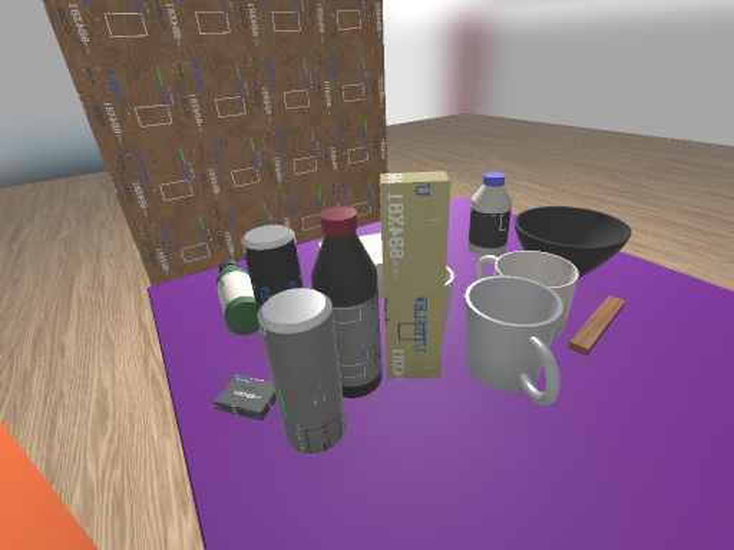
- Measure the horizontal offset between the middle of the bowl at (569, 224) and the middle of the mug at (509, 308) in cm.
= 23.0
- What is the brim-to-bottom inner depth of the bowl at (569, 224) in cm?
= 6.8
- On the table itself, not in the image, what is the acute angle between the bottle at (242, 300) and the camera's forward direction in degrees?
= 23
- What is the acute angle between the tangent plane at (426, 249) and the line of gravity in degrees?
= 0
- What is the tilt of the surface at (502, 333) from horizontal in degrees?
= 86
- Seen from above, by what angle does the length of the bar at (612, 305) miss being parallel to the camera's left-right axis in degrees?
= 45
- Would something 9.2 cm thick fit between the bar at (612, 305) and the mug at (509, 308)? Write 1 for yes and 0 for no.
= 0
